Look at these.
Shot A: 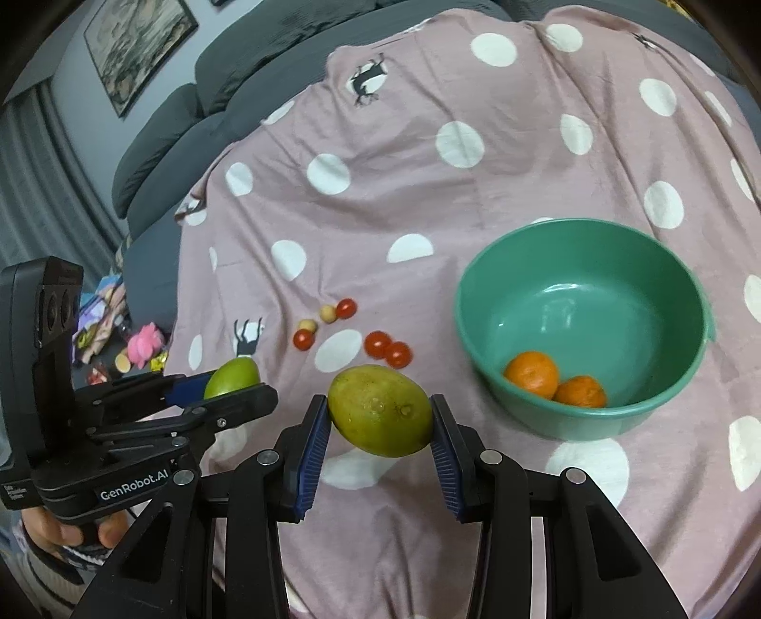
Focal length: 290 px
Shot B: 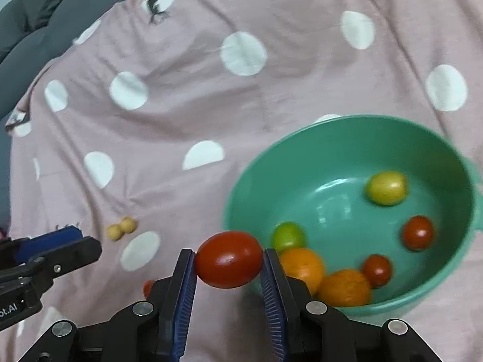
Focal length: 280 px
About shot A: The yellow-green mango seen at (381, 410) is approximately 0.039 m in width.
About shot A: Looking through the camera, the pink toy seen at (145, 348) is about 0.652 m away.
